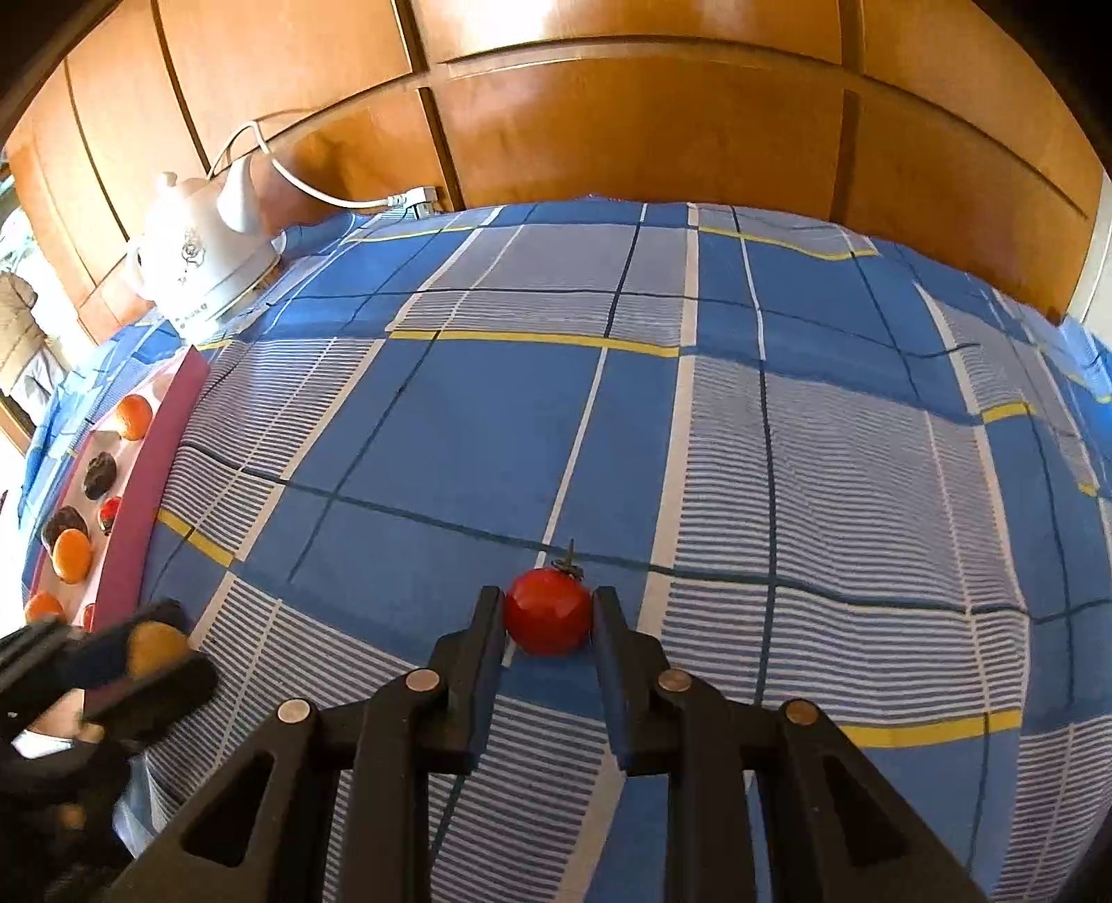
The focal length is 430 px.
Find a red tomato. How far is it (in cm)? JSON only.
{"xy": [546, 603], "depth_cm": 11.0}
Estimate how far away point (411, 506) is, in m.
0.161
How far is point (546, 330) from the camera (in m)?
0.211
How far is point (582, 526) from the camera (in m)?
0.146
